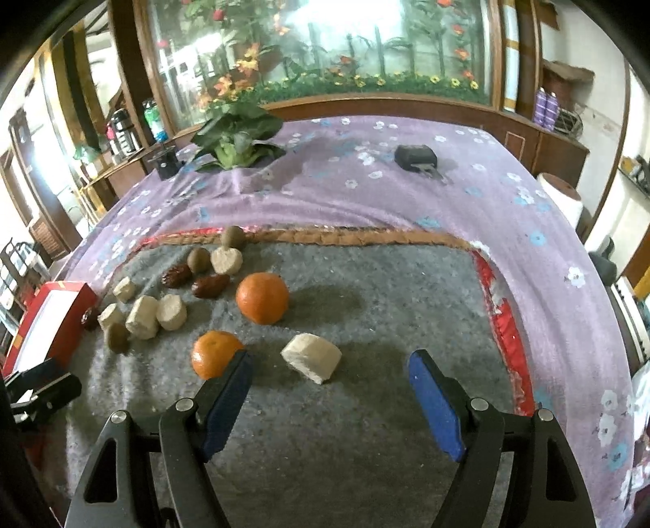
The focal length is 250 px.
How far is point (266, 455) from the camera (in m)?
0.111
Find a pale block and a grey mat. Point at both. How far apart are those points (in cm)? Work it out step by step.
Pale block: at (312, 362), depth ≈ 12.3 cm
Grey mat: at (386, 293), depth ≈ 16.8 cm
Difference across the image ≈ 5.9 cm
Depth difference = 16.8 − 12.3 = 4.5 cm
Straight-line distance = √(difference across the image² + depth difference²) = √(5.9² + 4.5²) = 7.4 cm
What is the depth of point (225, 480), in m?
0.101
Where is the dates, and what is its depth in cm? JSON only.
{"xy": [210, 284], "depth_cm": 17.9}
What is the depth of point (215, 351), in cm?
12.9
